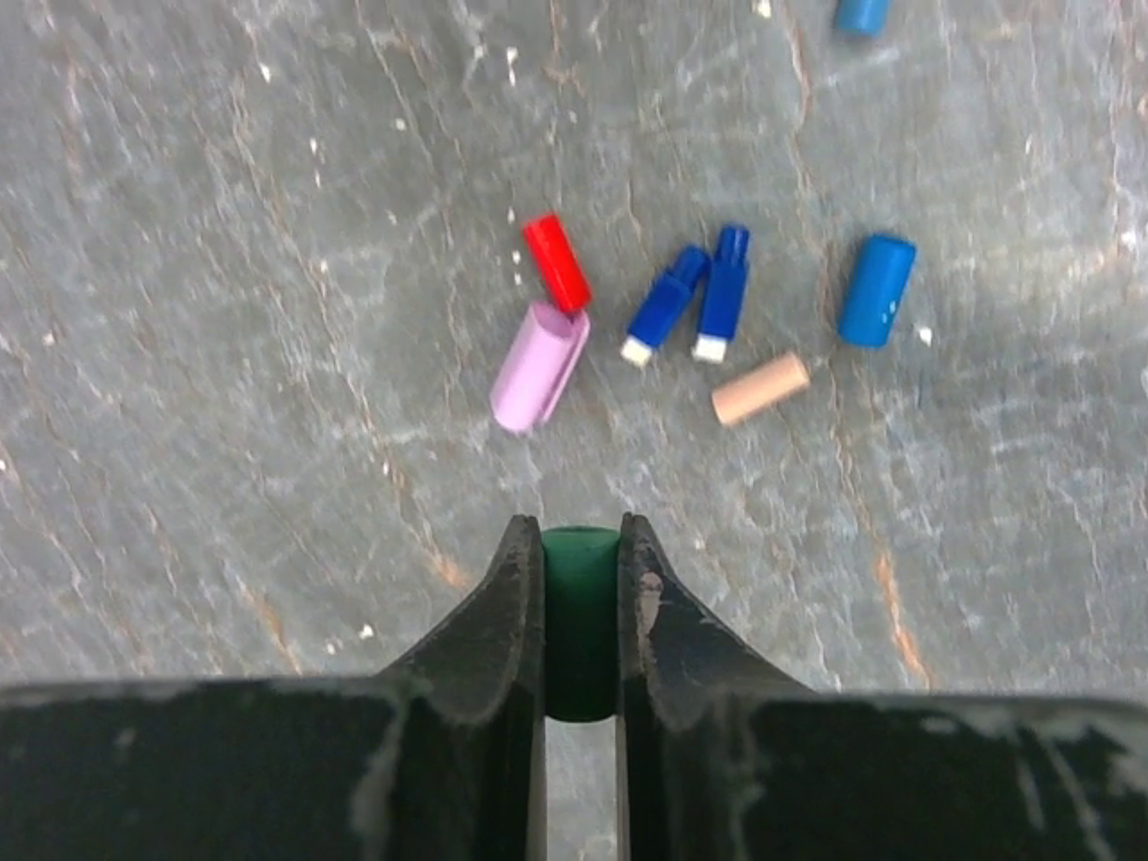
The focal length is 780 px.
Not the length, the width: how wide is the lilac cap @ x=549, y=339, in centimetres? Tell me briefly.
The physical width of the lilac cap @ x=549, y=339 comes out to 2.1 centimeters.
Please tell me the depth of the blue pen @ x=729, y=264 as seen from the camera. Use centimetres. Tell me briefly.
The blue pen @ x=729, y=264 is at a depth of 23.3 centimeters.
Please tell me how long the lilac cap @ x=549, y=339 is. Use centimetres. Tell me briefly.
The real-world length of the lilac cap @ x=549, y=339 comes to approximately 4.2 centimeters.
